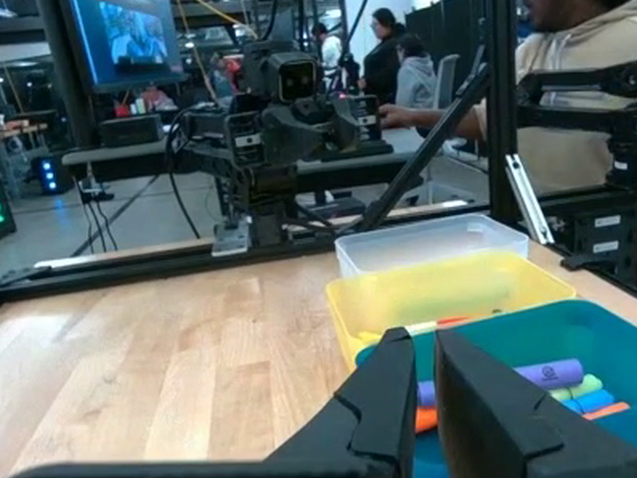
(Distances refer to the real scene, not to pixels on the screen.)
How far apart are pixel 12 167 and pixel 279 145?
5.62 metres

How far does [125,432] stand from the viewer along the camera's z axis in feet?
1.37

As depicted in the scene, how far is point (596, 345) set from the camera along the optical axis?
361 mm

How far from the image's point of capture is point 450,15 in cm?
428.5

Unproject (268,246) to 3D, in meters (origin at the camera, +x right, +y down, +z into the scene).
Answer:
(-0.070, 0.011, 0.766)

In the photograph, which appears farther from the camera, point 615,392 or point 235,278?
point 235,278

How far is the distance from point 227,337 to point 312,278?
0.16 metres

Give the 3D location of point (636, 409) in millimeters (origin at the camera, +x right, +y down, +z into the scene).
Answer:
(163, 88, 248)

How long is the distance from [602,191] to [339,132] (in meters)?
0.50

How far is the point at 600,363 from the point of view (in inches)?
14.03

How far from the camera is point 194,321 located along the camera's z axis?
23.57 inches

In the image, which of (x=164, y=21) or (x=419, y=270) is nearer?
(x=419, y=270)

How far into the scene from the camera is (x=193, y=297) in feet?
2.19

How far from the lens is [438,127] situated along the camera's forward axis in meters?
0.74

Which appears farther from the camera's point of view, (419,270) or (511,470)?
(419,270)

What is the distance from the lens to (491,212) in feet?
2.59

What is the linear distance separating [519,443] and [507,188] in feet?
2.50

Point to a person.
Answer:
[592, 28]
